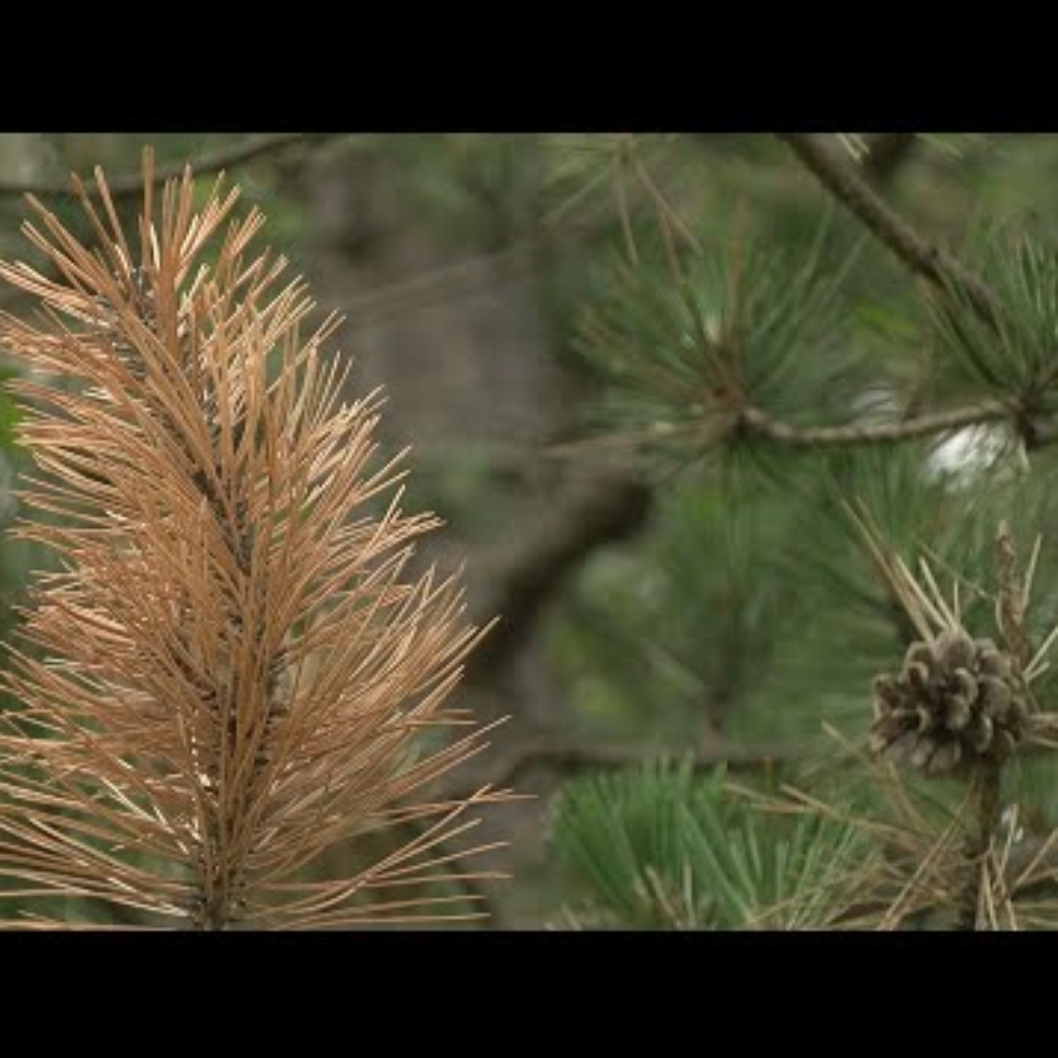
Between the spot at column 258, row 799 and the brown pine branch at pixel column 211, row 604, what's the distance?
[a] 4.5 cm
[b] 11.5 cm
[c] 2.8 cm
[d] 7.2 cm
[d]
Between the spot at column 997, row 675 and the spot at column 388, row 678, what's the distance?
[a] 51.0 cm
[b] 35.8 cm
[b]
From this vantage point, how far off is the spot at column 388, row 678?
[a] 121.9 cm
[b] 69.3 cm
[a]
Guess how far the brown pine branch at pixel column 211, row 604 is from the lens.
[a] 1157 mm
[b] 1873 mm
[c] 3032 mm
[a]
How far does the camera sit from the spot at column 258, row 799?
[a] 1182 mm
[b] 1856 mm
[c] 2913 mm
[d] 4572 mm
[a]
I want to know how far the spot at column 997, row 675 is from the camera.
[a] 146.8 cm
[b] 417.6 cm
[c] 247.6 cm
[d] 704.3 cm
[a]
